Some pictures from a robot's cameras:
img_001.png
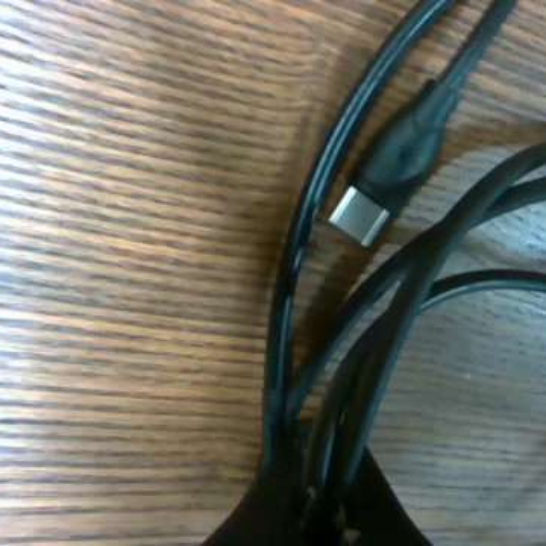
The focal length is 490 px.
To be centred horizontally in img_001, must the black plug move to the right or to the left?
left
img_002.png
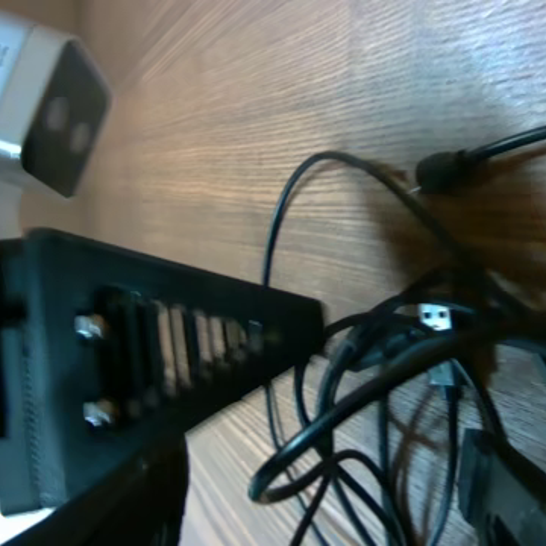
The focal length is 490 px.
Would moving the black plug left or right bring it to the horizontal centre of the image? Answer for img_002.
left
